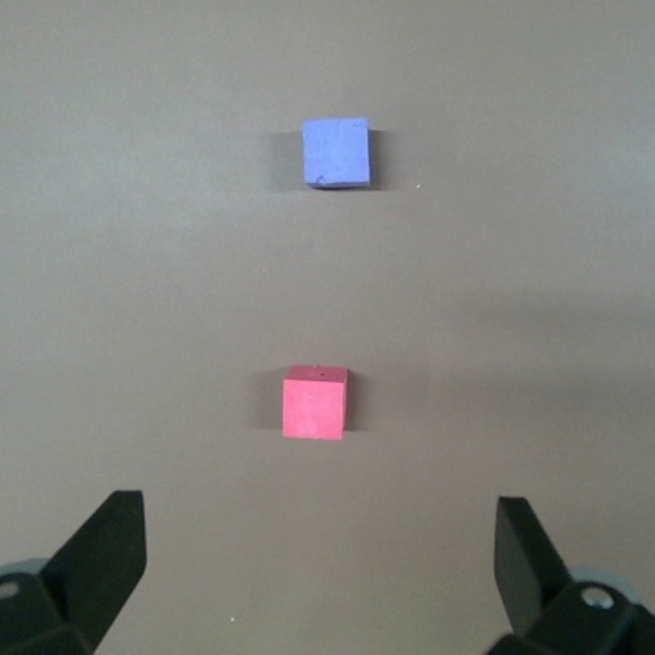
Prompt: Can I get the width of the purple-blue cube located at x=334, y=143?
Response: roughly 5.9 centimeters

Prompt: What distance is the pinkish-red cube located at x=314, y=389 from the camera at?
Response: Somewhere near 58.6 centimeters.

